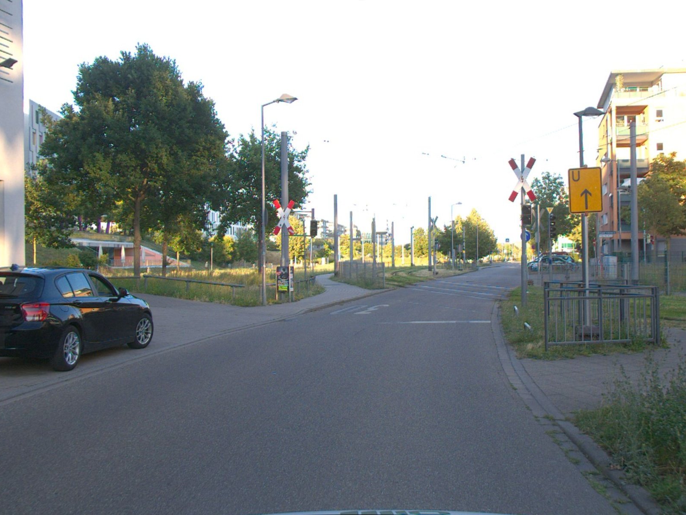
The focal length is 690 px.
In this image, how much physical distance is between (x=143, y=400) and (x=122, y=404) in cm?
33

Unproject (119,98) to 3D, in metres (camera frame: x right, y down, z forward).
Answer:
(-10.20, -6.92, 31.86)

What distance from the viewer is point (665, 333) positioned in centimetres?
1355

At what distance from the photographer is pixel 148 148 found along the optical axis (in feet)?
101

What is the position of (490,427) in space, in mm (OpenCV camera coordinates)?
(1436, 1574, 6714)

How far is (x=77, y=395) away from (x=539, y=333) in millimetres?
8763

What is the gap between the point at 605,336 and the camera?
12.1 m

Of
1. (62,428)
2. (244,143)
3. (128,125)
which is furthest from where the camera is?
(244,143)

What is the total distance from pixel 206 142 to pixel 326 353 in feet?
76.1

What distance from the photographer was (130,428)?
674 centimetres

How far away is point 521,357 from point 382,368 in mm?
2323

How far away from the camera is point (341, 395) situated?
8309 millimetres

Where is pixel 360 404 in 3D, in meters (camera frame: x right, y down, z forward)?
(0.19, 1.57, 7.79)

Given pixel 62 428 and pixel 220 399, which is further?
pixel 220 399

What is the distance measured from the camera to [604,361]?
412 inches

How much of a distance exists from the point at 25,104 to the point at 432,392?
1909 cm

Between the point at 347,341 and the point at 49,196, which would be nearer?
the point at 347,341

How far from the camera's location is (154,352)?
1265cm

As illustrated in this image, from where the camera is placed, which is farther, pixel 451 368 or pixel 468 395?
pixel 451 368

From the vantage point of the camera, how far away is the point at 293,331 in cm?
1661

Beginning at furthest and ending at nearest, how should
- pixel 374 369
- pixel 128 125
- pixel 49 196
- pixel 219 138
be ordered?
pixel 49 196 > pixel 219 138 > pixel 128 125 > pixel 374 369

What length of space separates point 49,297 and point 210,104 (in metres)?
26.7

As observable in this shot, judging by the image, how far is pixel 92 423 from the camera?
6.99 metres
